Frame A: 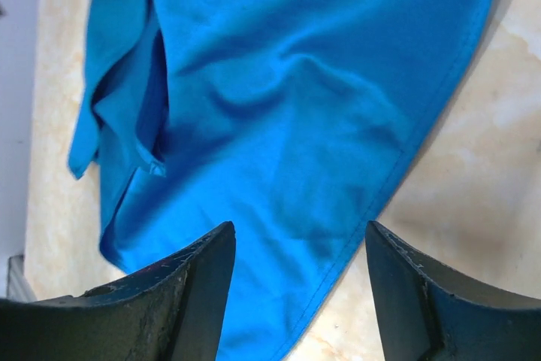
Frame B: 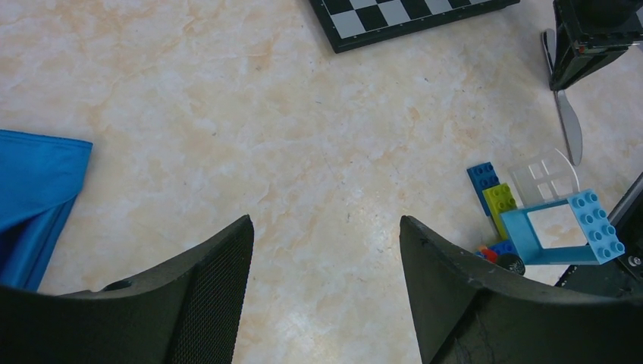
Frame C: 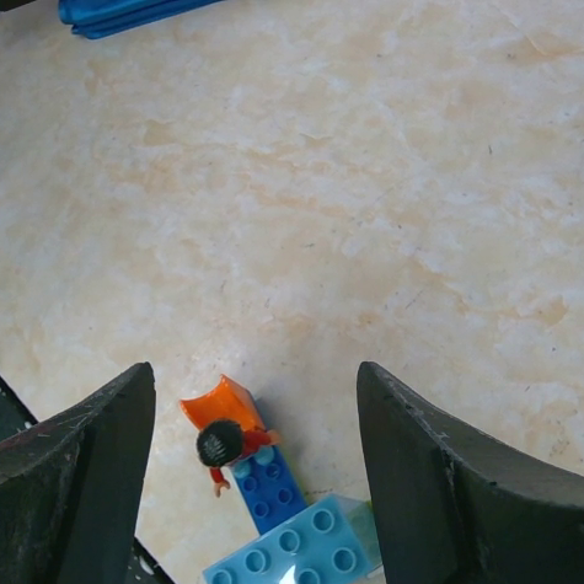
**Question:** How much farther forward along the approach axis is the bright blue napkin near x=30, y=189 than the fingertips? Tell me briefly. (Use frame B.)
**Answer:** Estimated 11 centimeters.

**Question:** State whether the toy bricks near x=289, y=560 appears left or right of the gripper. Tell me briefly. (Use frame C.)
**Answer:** Easy: right.

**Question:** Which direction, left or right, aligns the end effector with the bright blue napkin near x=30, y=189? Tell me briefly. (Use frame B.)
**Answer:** For the bright blue napkin near x=30, y=189, it's left.

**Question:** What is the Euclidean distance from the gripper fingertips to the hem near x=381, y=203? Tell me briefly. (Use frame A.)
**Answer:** 4 centimeters from the fingertips.

